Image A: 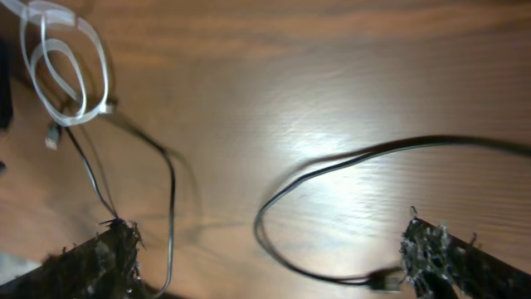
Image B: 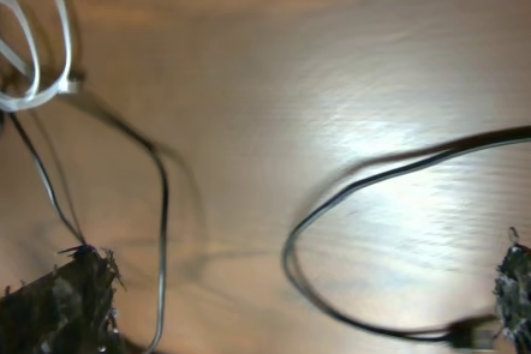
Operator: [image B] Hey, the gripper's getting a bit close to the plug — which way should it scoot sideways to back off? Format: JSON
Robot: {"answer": "left"}
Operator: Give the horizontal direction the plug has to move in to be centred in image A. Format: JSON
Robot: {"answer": "left"}
